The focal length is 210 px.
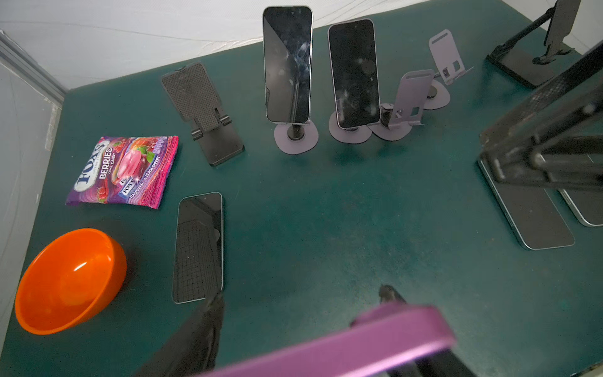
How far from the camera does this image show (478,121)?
40.2cm

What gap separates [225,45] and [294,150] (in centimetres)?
36.4

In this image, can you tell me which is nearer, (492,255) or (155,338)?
(155,338)

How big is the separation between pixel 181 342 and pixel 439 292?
32.8cm

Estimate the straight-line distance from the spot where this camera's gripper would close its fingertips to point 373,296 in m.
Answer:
0.24

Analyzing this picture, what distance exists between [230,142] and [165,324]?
27.8cm

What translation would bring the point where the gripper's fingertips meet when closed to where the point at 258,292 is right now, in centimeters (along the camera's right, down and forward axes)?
(-5.3, 9.4, 20.0)

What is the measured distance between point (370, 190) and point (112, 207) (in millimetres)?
438

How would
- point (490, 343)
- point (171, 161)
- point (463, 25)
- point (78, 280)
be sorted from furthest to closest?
point (463, 25) > point (171, 161) > point (78, 280) > point (490, 343)

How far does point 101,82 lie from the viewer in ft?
1.69

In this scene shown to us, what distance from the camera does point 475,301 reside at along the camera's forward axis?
0.909 ft

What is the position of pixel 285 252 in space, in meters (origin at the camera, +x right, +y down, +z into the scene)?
(-0.018, 0.099, 0.316)

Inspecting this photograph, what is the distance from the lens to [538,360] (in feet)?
0.81

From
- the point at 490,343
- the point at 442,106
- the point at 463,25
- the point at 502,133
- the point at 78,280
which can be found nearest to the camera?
the point at 502,133

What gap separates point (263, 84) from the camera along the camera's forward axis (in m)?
0.48

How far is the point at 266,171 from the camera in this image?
0.38 m

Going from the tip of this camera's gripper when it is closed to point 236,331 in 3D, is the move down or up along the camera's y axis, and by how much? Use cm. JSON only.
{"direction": "down", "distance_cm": 13.2}

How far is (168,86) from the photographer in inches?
12.48

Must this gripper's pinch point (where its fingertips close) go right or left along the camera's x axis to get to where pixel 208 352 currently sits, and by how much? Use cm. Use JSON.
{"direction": "left", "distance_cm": 3.3}

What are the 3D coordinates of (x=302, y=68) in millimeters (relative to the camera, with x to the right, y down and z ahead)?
(9, -157, 314)

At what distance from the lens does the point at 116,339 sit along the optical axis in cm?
27.8

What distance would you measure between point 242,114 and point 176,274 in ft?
0.97

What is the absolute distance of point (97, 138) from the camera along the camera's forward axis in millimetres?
434

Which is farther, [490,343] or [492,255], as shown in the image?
[492,255]

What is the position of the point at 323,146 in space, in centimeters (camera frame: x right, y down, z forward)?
(4.8, -6.0, 39.6)

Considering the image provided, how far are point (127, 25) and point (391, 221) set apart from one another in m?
0.65
